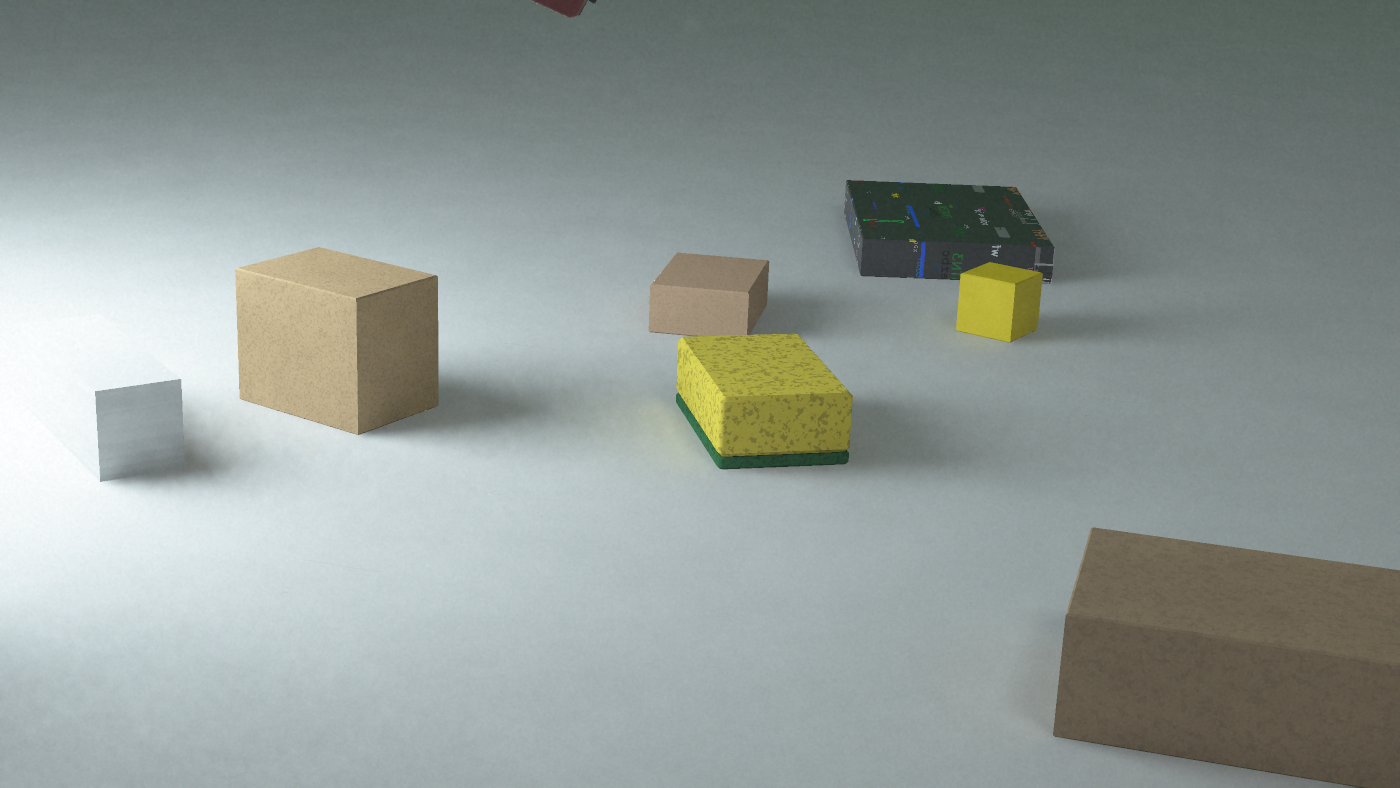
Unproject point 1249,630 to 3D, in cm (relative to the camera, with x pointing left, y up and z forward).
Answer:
(-18.5, -8.0, 68.8)

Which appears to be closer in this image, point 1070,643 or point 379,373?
point 1070,643

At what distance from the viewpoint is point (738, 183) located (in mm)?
1524

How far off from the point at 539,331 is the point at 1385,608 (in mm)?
556

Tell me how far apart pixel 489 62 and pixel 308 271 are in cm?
103.1

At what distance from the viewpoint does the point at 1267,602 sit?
2.333 ft

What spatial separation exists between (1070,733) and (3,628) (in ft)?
1.288

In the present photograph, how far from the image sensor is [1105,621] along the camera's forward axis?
0.693 meters

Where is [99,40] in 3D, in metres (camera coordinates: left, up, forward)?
(0.595, 0.350, 2.021)

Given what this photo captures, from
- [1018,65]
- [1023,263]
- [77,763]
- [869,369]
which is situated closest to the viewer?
[77,763]

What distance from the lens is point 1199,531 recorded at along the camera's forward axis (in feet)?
2.949

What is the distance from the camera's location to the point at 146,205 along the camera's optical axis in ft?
4.550

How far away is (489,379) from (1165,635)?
0.467m

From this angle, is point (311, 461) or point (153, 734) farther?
point (311, 461)

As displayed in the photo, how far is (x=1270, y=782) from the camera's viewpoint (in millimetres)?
687

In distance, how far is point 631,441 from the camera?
980 mm

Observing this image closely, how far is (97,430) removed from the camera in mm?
895

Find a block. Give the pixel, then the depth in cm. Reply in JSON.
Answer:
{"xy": [999, 302], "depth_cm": 115.7}
